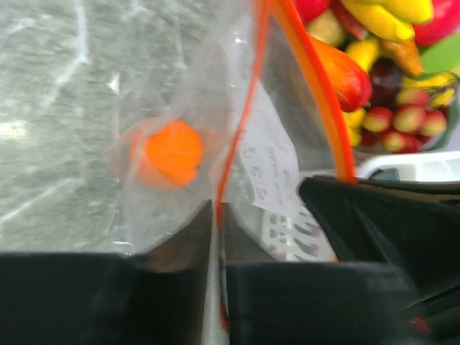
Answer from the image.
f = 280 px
- Would the centre of the photo get closer to the red mango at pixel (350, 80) if the red mango were nudged slightly rightward?
A: yes B: no
- B
- Turn this photo upside down. Is the gripper then to the right or left of the banana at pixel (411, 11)?
A: right B: left
- A
- To push the banana off the farther of the photo's left and right edges, which side of it do I poke, left or right?
A: right B: left
- A
